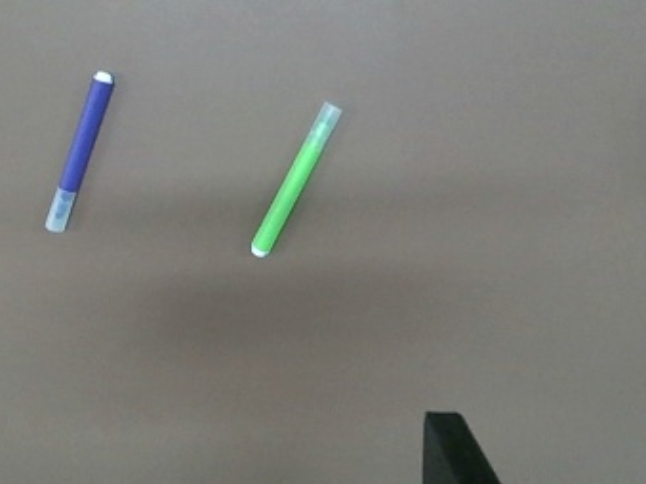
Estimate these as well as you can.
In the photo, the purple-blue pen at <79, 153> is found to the left of the gripper.
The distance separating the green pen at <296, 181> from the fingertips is 40.7 cm.
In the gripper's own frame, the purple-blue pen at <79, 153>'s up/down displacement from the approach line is 2.4 cm up.
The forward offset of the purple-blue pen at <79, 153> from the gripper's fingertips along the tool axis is 41.3 cm.
